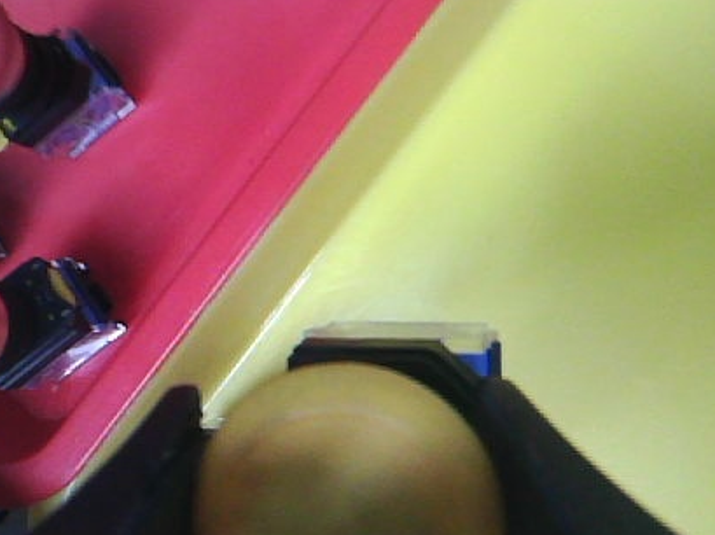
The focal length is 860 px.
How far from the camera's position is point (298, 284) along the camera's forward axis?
29.8cm

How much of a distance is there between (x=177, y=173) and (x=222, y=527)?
0.736ft

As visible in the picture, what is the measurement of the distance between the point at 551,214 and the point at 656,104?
48 millimetres

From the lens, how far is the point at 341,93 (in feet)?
0.874

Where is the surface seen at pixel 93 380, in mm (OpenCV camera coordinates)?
(-85, 36, 277)

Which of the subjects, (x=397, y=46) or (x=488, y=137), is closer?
(x=397, y=46)

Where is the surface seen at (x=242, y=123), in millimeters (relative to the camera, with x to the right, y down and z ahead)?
(-41, -51, 302)

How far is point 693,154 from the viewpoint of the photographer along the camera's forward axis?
0.903 ft

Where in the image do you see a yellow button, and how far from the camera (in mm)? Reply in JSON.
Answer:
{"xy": [352, 509], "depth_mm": 93}

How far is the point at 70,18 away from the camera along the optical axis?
0.316 meters

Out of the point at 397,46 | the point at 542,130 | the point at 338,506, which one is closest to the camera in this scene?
the point at 338,506

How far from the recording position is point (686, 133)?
0.276 meters

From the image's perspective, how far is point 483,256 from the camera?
286 mm

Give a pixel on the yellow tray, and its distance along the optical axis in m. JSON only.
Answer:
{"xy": [691, 168], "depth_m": 0.275}

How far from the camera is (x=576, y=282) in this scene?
0.919 ft

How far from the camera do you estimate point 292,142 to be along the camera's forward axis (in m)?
0.268

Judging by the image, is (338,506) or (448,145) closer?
(338,506)

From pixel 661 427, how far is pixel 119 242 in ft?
0.628

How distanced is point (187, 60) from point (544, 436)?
0.242 metres
